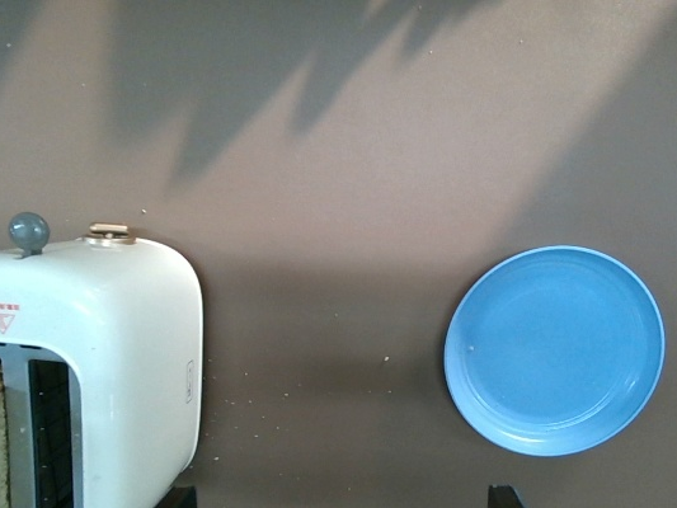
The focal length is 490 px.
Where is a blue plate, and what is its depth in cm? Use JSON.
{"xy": [555, 343], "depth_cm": 46.2}
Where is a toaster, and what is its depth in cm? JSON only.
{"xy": [87, 323], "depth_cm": 29.6}
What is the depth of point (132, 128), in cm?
42.7
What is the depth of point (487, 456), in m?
0.49
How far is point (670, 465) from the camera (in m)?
0.50
